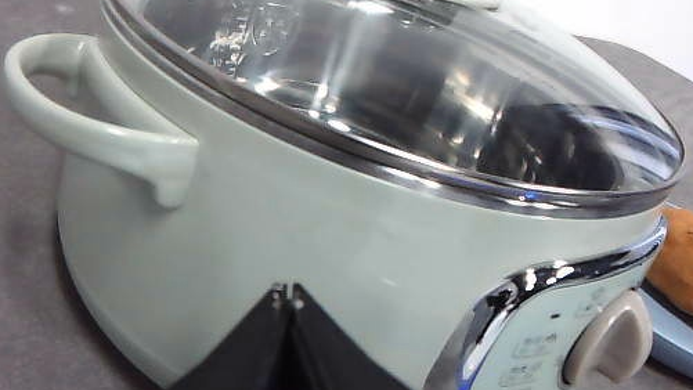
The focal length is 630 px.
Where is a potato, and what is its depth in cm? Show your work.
Position in the image: (684, 273)
Opposite edges: (683, 209), (683, 310)
Size in the image = 310 - 209 = 101 px
True size ≈ 6.5 cm
Depth = focal length · true size / size in the image = 630 · 6.5 / 101 = 40.5 cm
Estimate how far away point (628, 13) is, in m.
1.045
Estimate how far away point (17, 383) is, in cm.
23.8
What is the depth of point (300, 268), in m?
0.188
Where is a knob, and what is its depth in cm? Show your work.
Position in the image: (613, 346)
Opposite edges: (575, 384), (647, 312)
Size in the image = √((647 - 575)² + (384 - 312)²) = 102 px
True size ≈ 3.7 cm
Depth = focal length · true size / size in the image = 630 · 3.7 / 102 = 22.9 cm
